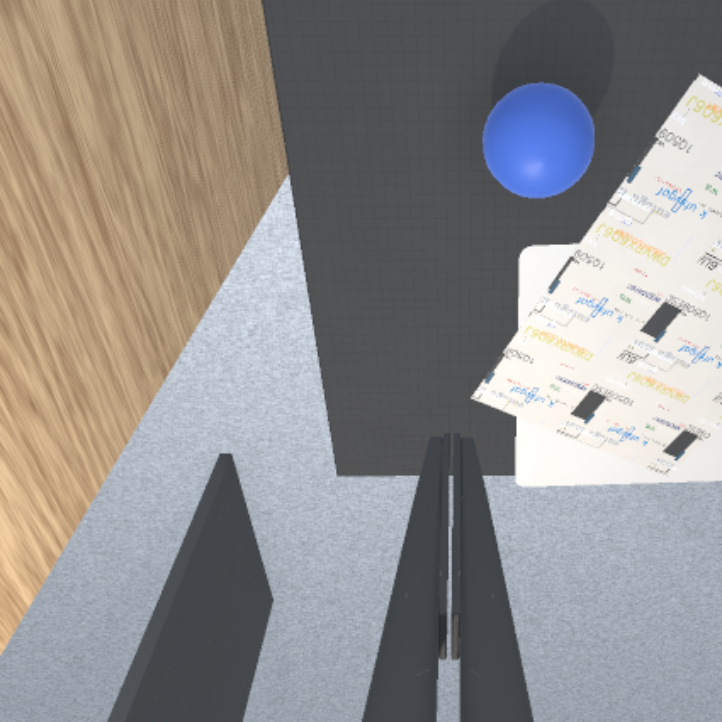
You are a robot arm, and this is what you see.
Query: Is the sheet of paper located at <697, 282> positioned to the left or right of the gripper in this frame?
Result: right
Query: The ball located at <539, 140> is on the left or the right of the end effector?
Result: right
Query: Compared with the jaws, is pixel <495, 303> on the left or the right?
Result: right
